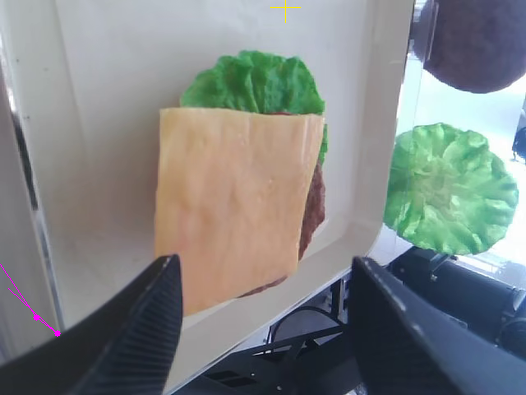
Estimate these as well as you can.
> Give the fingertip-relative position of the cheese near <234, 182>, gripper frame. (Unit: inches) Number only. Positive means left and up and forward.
[+0.5, +0.4, +2.0]
